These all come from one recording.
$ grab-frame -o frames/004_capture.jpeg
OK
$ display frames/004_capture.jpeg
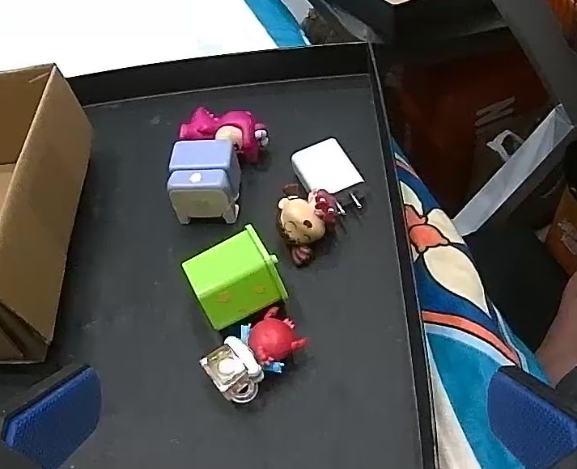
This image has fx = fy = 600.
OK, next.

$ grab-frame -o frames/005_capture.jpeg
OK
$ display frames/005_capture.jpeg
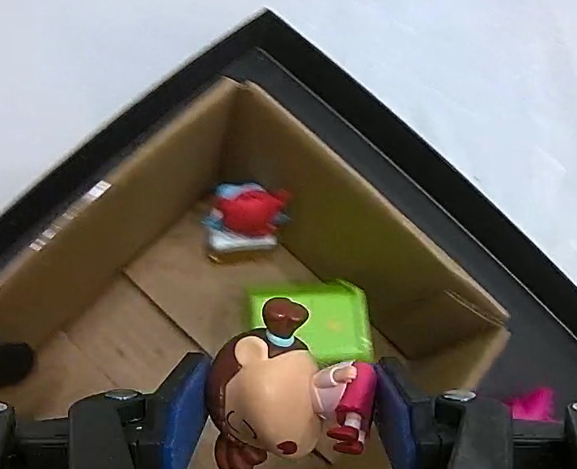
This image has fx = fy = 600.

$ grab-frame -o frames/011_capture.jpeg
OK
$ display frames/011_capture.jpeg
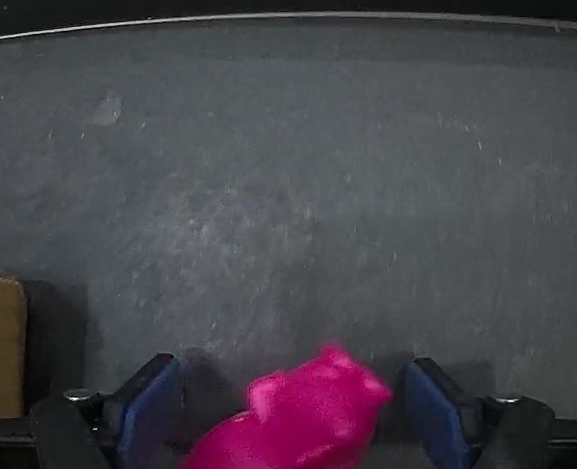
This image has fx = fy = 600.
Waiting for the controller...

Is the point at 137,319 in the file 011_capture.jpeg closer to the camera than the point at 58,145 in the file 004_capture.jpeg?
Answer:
Yes
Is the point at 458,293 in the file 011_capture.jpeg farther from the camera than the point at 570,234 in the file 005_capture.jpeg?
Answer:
No
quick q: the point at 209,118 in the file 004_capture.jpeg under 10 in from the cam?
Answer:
No
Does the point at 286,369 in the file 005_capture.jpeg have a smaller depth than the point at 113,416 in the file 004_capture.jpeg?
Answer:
Yes
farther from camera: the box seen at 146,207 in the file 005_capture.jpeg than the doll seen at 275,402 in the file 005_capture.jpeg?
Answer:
Yes
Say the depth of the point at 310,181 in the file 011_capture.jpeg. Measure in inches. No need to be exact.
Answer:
7
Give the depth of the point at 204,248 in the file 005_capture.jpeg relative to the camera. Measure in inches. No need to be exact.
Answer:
12
